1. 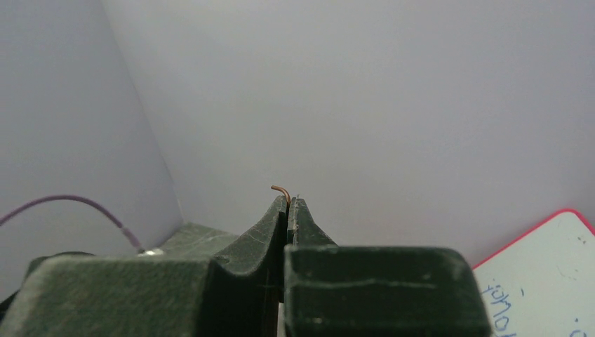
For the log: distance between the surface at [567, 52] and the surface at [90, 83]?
Roughly 95.2 centimeters
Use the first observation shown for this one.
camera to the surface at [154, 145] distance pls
Roughly 92.9 centimeters
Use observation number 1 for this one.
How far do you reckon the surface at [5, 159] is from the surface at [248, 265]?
Roughly 80.8 centimeters
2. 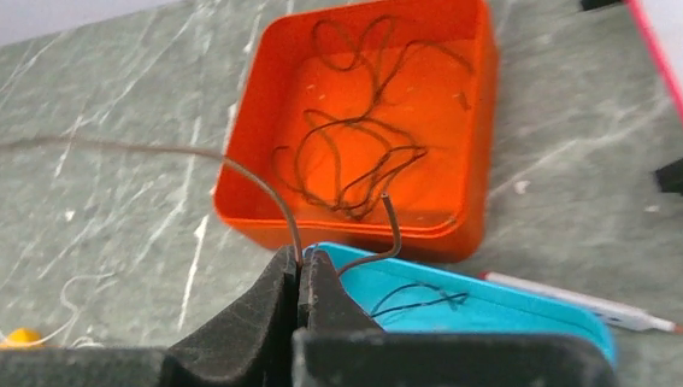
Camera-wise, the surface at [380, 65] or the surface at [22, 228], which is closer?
The surface at [380, 65]
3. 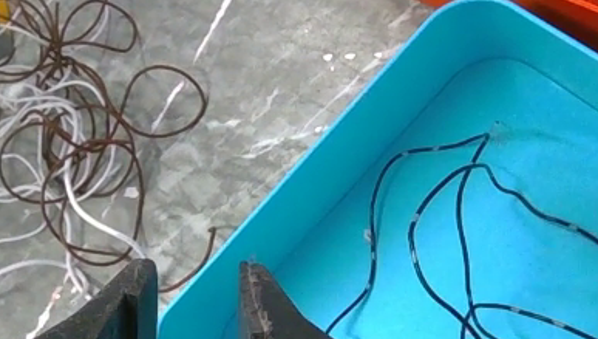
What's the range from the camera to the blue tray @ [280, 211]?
Roughly 25.9 centimeters
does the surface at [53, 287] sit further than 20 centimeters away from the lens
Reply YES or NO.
YES
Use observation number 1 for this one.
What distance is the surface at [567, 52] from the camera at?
Roughly 42.4 centimeters
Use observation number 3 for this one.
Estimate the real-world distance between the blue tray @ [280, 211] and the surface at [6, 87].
Roughly 23.6 centimeters
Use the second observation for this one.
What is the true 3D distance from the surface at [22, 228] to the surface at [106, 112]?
Roughly 15.5 centimeters
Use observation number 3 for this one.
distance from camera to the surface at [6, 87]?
Roughly 40.2 centimeters
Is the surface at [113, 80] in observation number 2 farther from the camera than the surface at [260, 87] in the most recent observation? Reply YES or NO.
YES
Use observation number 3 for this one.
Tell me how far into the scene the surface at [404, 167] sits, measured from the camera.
Roughly 29.0 centimeters
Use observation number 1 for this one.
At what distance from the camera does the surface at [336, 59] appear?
Roughly 57.4 centimeters
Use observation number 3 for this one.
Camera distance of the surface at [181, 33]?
Roughly 36.0 centimeters
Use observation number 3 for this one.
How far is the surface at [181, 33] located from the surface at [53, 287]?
Roughly 15.3 centimeters
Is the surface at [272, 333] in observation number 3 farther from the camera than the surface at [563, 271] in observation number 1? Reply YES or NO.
NO
